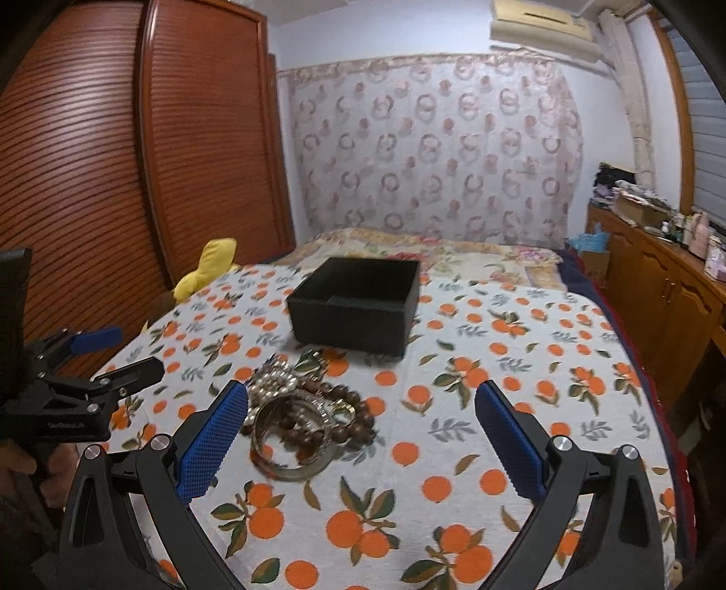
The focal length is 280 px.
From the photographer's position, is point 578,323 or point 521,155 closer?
point 578,323

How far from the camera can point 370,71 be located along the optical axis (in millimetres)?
1594

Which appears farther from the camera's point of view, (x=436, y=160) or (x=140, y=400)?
(x=436, y=160)

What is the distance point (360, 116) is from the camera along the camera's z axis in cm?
181.6

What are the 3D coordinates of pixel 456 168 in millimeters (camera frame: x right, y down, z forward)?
(709, -1034, 1819)

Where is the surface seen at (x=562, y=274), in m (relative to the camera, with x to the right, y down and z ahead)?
(0.899, -0.143, 1.008)

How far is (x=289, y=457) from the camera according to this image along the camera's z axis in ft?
0.622

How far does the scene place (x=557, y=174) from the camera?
4.970ft

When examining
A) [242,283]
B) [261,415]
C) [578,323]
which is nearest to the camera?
[261,415]

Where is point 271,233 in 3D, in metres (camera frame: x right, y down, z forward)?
(-0.463, -0.374, 1.345)

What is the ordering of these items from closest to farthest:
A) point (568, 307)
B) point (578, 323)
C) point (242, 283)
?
1. point (578, 323)
2. point (568, 307)
3. point (242, 283)

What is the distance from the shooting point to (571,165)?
1.437 m

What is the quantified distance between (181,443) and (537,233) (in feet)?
7.627

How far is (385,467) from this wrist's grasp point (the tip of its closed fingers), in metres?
0.096

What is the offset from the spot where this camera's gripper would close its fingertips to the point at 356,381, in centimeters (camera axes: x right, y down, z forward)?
(-0.6, 3.5, 13.0)

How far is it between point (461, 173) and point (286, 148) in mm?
1441

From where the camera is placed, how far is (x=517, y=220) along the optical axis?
1835mm

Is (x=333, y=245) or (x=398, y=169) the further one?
(x=398, y=169)

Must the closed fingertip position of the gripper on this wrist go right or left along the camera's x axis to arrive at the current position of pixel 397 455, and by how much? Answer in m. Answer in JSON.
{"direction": "right", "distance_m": 0.026}

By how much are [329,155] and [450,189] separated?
39.74 inches

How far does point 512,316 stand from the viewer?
0.328 m

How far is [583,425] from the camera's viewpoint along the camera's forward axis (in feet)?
0.561

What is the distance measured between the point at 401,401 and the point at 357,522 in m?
0.114

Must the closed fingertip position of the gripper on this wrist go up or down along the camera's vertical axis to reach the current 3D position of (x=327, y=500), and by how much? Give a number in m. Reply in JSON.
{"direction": "down", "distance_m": 0.097}

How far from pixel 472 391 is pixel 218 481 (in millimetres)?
231

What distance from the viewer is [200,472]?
0.066 metres

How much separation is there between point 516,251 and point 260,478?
4.816 ft
